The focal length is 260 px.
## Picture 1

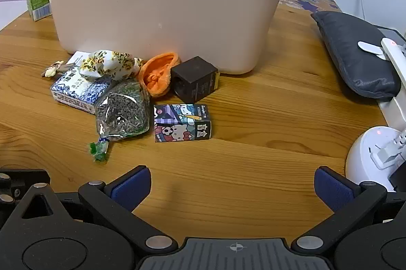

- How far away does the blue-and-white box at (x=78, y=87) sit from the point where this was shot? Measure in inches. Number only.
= 8.9
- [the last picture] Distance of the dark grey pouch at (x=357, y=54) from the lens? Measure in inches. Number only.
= 13.1
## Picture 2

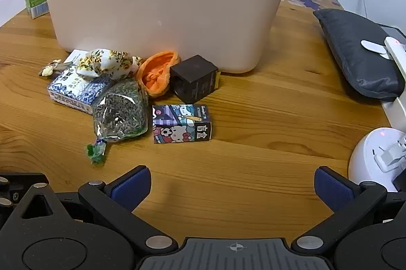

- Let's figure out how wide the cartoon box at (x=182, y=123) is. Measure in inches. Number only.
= 1.3
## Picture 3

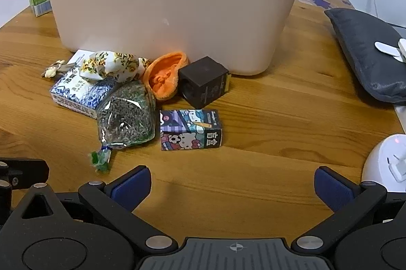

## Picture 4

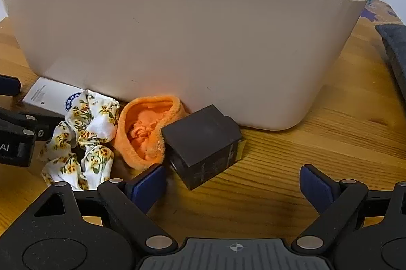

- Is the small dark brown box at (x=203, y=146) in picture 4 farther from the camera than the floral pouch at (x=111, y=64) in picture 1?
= no
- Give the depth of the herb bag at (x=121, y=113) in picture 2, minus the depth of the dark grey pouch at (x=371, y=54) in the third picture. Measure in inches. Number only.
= -4.0
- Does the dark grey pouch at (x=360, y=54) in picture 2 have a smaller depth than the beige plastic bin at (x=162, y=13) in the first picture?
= no
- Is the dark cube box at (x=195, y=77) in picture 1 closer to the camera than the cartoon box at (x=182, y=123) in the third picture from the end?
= no
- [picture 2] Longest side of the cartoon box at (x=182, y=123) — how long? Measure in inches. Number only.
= 2.0
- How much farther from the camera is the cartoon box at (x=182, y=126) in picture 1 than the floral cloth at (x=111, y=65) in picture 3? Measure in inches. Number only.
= 1.3
